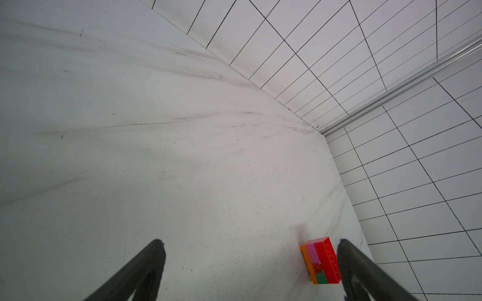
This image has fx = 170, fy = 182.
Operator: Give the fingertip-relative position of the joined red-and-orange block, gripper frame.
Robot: 12.6cm right; 20.7cm down; 14.2cm forward
